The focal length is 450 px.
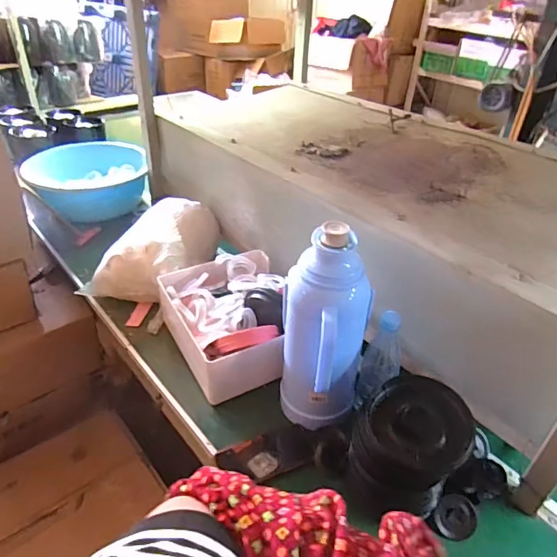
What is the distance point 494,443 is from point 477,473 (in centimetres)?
9.5

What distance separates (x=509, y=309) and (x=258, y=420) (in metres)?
0.490

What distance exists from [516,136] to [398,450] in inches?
49.63

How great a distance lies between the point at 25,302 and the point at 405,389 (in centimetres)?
97.6

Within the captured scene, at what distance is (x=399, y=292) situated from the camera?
80.2 cm

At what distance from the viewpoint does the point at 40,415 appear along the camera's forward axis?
4.138ft

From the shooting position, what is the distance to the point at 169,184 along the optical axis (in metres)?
1.379

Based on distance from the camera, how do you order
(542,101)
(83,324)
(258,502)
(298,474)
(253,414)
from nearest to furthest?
1. (258,502)
2. (298,474)
3. (253,414)
4. (83,324)
5. (542,101)

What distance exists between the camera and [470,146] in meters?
1.071

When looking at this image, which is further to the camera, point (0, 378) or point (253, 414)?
point (0, 378)

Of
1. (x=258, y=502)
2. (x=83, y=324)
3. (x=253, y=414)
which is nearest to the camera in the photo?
(x=258, y=502)

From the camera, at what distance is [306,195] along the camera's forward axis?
0.903 metres

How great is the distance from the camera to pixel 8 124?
1.508 meters

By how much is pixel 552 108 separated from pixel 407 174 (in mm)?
815

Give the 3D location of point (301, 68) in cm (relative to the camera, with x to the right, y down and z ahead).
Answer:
(8.0, -73.7, 159.1)

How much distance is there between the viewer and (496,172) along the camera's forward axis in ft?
3.072

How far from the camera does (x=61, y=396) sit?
128.7cm

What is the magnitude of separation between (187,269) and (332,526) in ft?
2.505

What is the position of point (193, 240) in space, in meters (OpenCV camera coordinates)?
(-0.209, -0.092, 1.112)

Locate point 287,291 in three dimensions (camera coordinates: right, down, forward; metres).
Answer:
(0.014, 0.020, 0.710)

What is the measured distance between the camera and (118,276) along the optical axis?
1035 mm

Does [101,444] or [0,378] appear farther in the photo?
[101,444]

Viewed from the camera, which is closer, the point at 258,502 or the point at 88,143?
the point at 258,502
